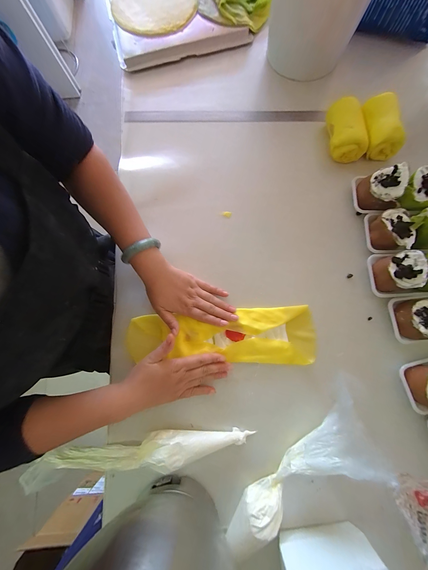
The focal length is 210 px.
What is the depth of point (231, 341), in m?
0.369
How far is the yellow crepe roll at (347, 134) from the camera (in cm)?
42.2
